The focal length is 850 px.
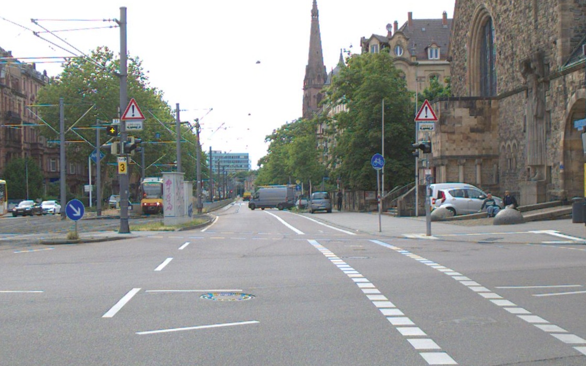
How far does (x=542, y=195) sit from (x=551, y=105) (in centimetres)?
445

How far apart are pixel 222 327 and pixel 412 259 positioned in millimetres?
9733

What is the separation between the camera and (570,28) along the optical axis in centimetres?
4179

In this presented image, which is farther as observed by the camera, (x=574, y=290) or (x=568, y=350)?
(x=574, y=290)

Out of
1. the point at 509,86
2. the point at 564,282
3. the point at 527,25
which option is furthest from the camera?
the point at 509,86

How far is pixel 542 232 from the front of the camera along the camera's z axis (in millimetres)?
29939

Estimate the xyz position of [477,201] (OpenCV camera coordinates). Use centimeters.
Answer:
(948, 89, 4385)

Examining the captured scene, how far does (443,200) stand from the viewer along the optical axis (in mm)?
44012

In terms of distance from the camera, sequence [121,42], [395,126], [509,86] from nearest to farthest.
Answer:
[121,42], [509,86], [395,126]

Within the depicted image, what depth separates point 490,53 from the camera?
55812mm

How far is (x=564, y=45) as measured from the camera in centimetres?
4181

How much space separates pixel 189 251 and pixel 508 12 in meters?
34.2

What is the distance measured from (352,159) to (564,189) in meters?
26.5

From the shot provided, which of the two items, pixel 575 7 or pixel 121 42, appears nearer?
pixel 121 42

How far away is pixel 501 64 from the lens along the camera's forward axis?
5114 cm

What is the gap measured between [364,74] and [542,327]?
204ft

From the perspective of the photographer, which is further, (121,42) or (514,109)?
(514,109)

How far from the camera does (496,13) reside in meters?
52.0

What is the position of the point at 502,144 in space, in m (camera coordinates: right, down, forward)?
(12.65, -2.23, 51.43)

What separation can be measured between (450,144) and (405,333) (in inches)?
1733

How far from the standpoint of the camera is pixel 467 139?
170 feet

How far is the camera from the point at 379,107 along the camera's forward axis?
6563cm

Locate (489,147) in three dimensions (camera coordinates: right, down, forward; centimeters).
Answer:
(1203, -207, 5206)
